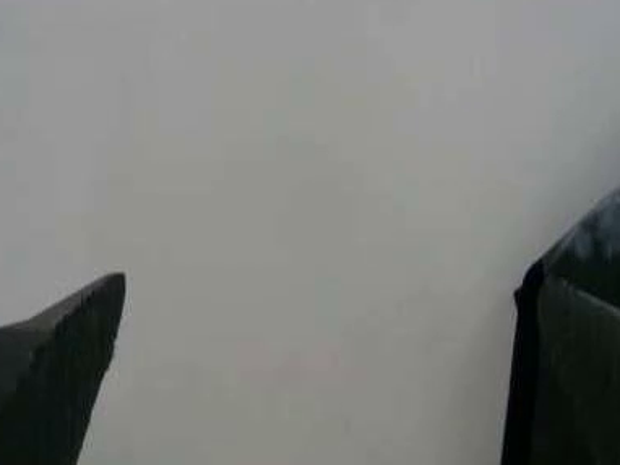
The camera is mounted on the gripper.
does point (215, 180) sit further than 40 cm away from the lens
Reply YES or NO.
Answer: YES.
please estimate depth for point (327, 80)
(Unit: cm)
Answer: 48.0 cm.
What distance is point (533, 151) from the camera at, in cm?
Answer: 48.1 cm.
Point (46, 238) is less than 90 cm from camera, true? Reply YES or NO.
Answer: YES.
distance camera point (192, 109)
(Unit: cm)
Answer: 48.5 cm.
